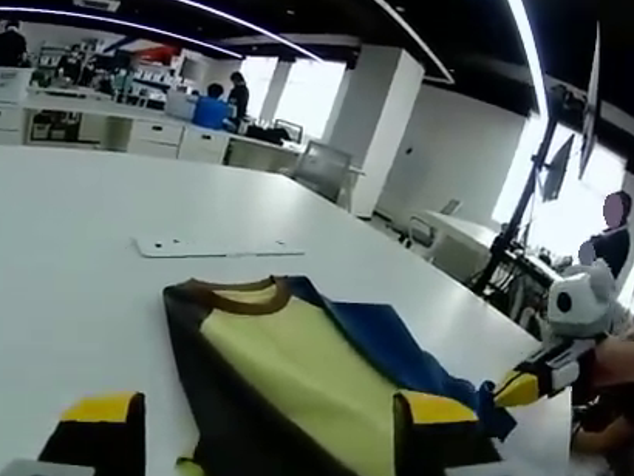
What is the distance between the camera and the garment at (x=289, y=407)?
~22.7 centimetres.

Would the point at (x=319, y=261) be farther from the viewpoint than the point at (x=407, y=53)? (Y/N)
N.

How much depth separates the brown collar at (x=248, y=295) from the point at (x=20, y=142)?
~94.9 centimetres.

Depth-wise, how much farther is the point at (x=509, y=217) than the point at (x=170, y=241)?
~380.7 centimetres.

